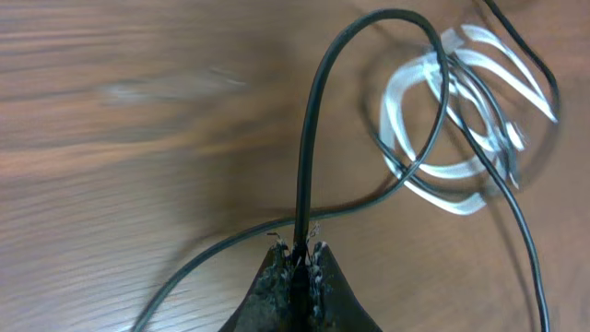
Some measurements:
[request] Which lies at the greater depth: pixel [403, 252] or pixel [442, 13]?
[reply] Pixel [442, 13]
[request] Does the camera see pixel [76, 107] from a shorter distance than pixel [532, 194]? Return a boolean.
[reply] True
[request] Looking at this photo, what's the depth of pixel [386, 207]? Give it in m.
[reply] 0.204 m
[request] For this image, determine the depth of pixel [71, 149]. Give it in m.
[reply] 0.165 m
